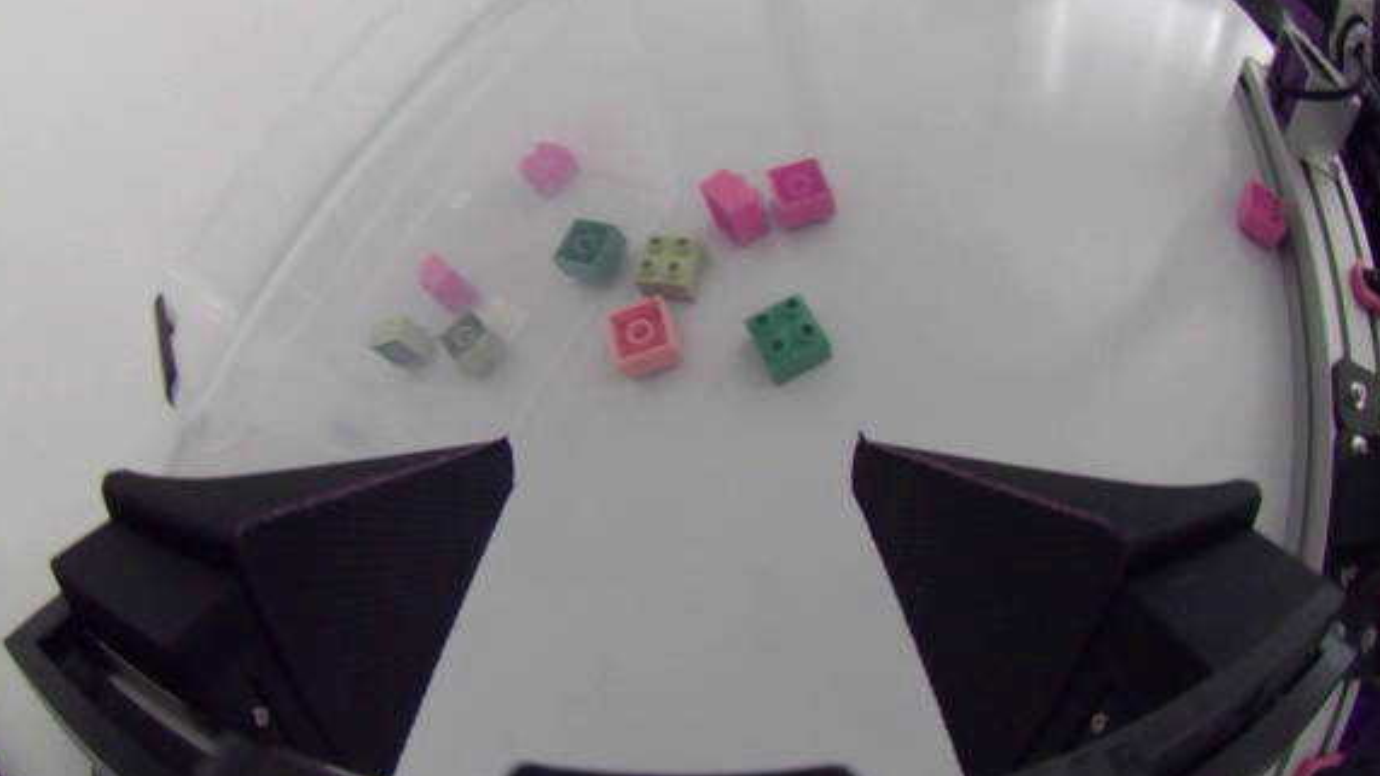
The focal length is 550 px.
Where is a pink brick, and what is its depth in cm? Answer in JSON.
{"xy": [733, 199], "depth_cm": 29.3}
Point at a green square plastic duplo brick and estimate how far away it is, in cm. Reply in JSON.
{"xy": [791, 342], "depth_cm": 25.2}
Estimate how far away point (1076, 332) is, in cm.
22.5
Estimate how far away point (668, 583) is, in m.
0.23
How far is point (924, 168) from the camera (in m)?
0.30
